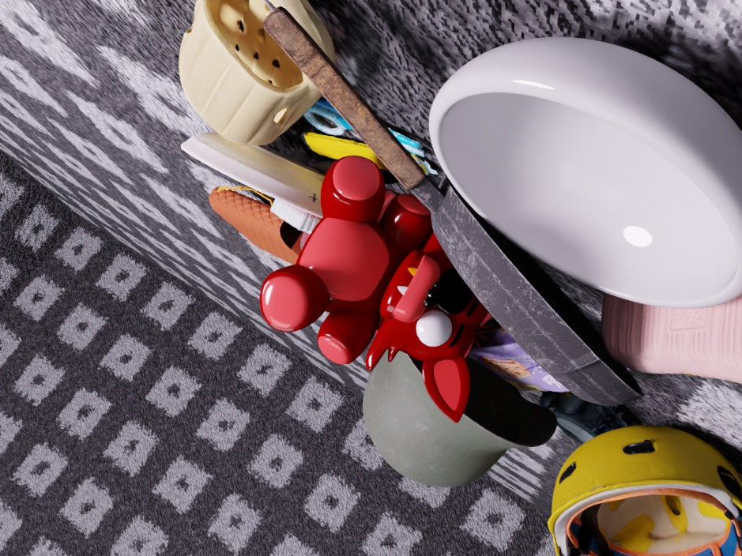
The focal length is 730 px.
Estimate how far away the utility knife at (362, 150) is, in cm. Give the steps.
Opposite edges: (305, 142), (434, 170)
Actual size across the view ≈ 11.3 cm
Size in pixels = √((434 − 305)² + (170 − 142)²) = 132 px
Distance = focal length × actual size / size in pixels = 730 × 11.3 / 132 = 62.5 cm
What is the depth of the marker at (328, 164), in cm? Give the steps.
Opposite edges: (309, 165), (396, 180)
Actual size across the view ≈ 8.1 cm
Size in pixels = √((396 − 309)² + (180 − 165)²) = 88 px
Distance = focal length × actual size / size in pixels = 730 × 8.1 / 88 = 67.2 cm
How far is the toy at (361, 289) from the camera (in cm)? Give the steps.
Opposite edges: (262, 283), (468, 401)
Actual size across the view ≈ 19.9 cm
Size in pixels = √((468 − 262)² + (401 − 283)²) = 237 px
Distance = focal length × actual size / size in pixels = 730 × 19.9 / 237 = 61.3 cm
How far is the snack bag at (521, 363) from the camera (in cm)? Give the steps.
Opposite edges: (489, 320), (567, 392)
Actual size across the view ≈ 10.8 cm
Size in pixels = √((567 − 489)² + (392 − 320)²) = 106 px
Distance = focal length × actual size / size in pixels = 730 × 10.8 / 106 = 74.4 cm
